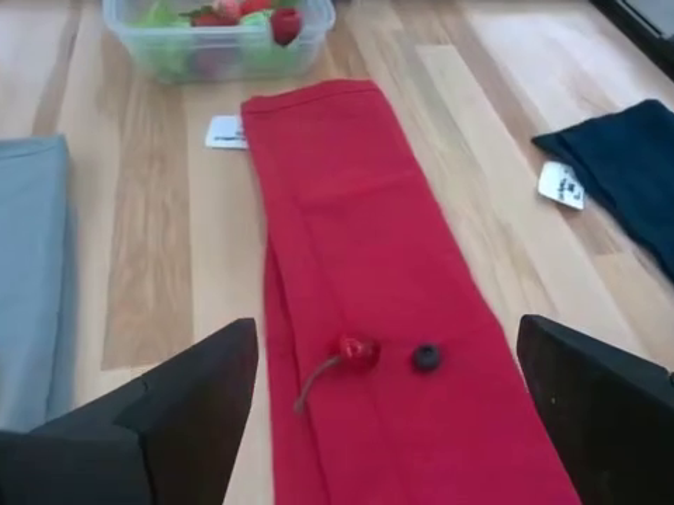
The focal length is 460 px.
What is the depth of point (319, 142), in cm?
33.3
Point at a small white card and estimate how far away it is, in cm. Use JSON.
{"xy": [560, 188], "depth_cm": 35.0}
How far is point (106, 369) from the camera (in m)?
0.230
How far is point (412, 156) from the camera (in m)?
0.338
